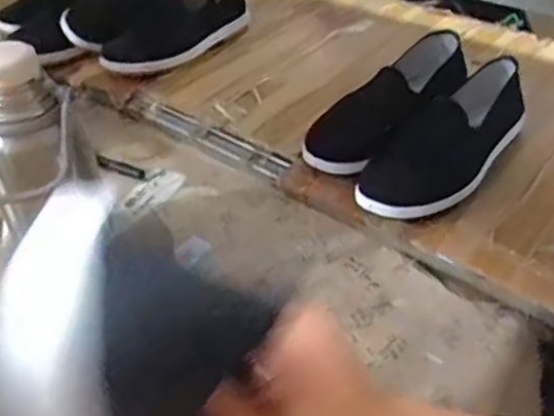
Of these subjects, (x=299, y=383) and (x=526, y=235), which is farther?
(x=526, y=235)

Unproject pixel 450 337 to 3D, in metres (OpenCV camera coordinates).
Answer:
(0.168, 0.125, 0.612)

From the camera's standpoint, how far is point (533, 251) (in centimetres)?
62.1

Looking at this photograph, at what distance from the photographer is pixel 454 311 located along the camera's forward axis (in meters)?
0.629

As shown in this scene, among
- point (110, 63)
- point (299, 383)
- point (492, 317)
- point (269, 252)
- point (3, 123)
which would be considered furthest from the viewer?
point (110, 63)

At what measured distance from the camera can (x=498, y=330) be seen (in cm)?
60.8

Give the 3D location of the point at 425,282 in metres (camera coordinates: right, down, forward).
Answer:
(0.153, 0.078, 0.656)

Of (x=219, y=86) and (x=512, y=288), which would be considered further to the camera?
(x=219, y=86)

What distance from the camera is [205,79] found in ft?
3.153

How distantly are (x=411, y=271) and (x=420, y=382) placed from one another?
5.08 inches

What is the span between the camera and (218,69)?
38.08 inches

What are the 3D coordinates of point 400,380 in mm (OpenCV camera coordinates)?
(112, 156, 572)

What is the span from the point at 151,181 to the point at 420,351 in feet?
1.263

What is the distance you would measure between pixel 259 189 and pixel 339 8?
18.20 inches

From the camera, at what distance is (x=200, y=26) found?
104.4 cm

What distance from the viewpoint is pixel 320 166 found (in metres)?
0.731

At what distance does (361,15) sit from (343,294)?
0.595 m

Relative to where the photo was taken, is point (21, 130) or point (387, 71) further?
point (387, 71)

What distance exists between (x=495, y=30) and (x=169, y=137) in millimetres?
502

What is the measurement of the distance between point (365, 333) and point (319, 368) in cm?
34.7

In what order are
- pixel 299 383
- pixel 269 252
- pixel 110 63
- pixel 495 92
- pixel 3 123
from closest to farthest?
pixel 299 383
pixel 3 123
pixel 269 252
pixel 495 92
pixel 110 63

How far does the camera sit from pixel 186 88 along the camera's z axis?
0.955m

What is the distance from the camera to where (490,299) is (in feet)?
2.072
